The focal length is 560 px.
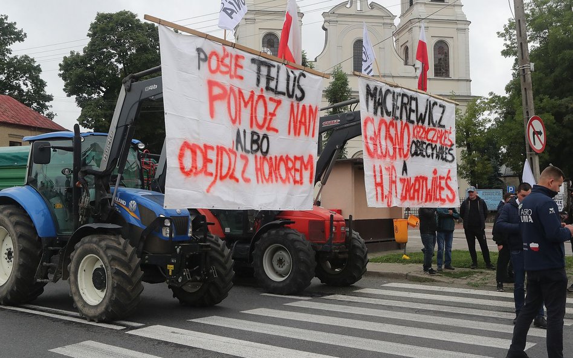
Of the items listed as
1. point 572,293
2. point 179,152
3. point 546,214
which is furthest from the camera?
point 572,293

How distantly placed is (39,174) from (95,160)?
107cm

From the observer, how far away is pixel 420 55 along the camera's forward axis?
12.0 meters

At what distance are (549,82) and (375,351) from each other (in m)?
38.4

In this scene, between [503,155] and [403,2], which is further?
[403,2]

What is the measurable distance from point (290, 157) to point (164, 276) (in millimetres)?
2584

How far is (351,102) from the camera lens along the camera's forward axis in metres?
10.8

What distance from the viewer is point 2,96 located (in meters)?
39.4

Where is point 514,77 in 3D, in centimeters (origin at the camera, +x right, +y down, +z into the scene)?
(1737, -773, 4288)

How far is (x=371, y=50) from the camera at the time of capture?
39.2 ft

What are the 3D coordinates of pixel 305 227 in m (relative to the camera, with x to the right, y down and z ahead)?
(0.36, 0.91, 10.55)

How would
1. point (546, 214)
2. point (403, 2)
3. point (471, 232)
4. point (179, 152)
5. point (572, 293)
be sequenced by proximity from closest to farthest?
point (546, 214)
point (179, 152)
point (572, 293)
point (471, 232)
point (403, 2)

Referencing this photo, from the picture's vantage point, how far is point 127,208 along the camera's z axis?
309 inches

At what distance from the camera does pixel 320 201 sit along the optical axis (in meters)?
18.7

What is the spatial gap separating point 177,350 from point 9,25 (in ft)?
172

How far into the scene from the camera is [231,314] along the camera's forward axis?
805 cm

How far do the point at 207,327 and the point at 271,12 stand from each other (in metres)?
50.0

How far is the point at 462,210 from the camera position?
12898 mm

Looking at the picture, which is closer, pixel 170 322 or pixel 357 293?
pixel 170 322

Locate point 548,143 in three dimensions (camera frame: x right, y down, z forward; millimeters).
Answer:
(18031, -2454, 38750)

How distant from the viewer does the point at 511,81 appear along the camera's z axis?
142 feet

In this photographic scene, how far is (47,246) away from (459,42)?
2222 inches

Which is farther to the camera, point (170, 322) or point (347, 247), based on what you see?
point (347, 247)
